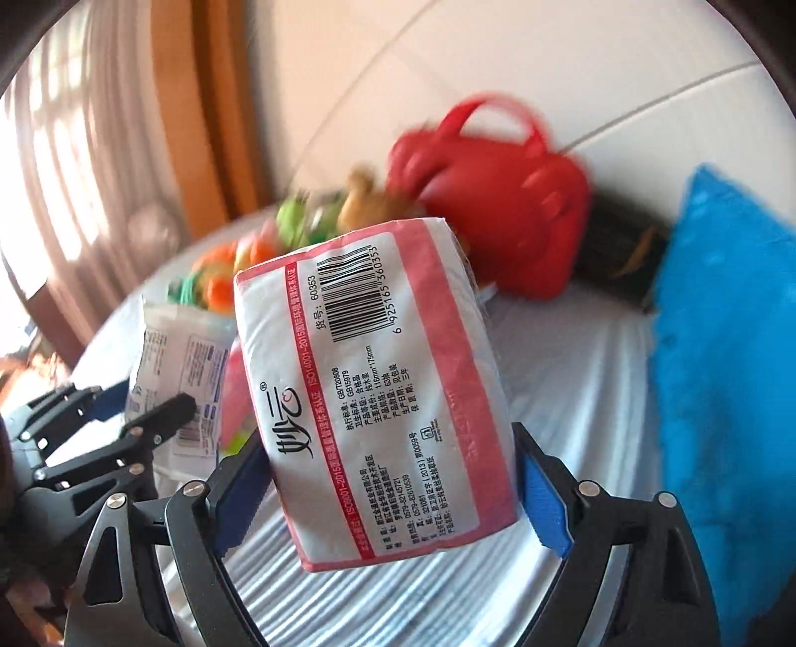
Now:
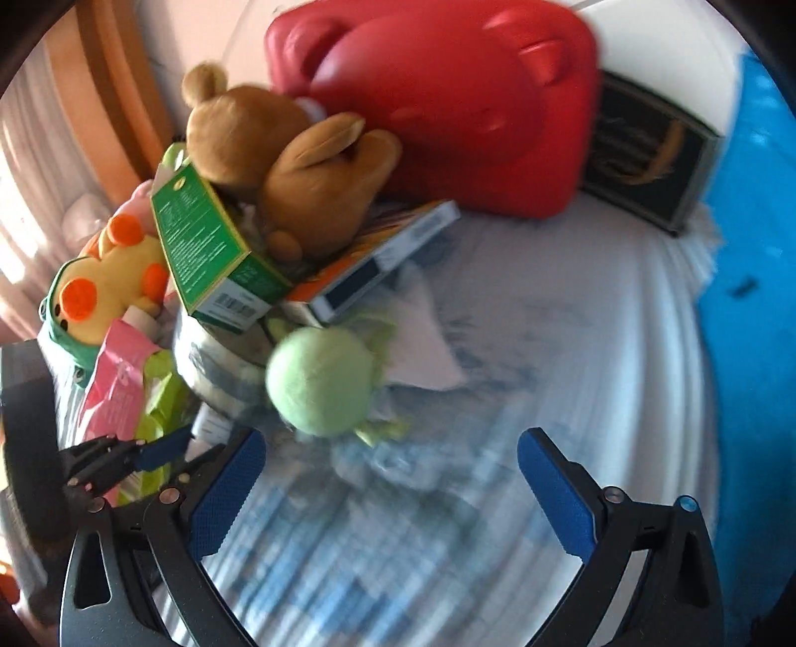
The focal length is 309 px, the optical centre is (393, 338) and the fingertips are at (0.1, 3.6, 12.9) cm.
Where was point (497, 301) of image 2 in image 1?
[513, 352]
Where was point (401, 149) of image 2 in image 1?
[468, 247]
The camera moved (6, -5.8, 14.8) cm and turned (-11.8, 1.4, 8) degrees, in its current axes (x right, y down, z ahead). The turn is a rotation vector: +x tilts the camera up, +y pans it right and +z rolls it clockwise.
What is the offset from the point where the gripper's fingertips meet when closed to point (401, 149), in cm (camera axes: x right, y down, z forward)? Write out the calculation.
Match in image 1: (468, 247)
Lens distortion: too large to triangulate
Estimated depth ≈ 20.7 cm
Right of the camera ≈ 0.6 cm
Down from the camera ≈ -14.7 cm
Offset = (right, down, depth) - fingertips = (0.6, -14.7, 20.7) - (0.1, 3.6, 12.9) = (0.5, -18.3, 7.8) cm
Between the fingers? no
